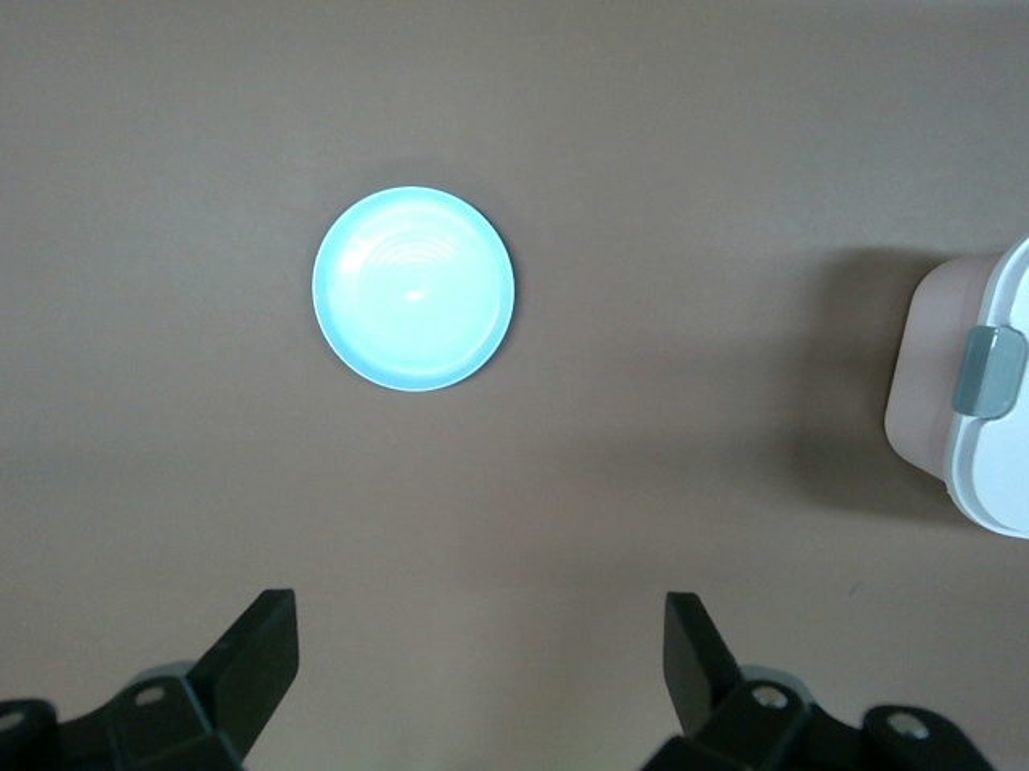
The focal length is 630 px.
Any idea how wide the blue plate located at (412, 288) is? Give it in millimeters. Roughly 184 mm
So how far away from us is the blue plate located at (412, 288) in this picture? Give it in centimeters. Roughly 57.8 cm
